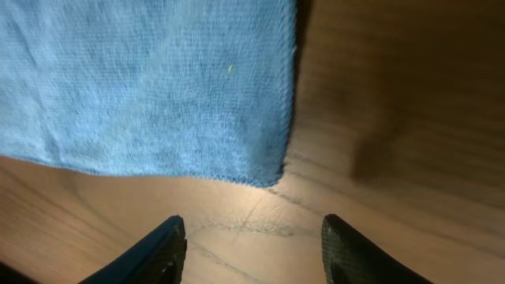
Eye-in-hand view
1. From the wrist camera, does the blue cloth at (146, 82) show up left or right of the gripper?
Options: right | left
left
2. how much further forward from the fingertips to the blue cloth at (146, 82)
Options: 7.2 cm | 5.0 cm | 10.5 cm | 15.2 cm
5.0 cm
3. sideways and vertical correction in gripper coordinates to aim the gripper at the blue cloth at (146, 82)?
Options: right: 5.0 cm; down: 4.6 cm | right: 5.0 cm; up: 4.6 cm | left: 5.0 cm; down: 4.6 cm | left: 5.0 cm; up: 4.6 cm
left: 5.0 cm; up: 4.6 cm
